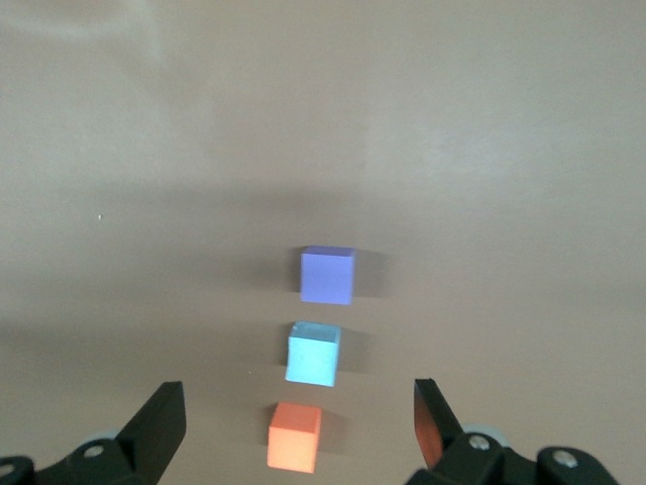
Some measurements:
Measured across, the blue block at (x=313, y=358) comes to 0.06 m.
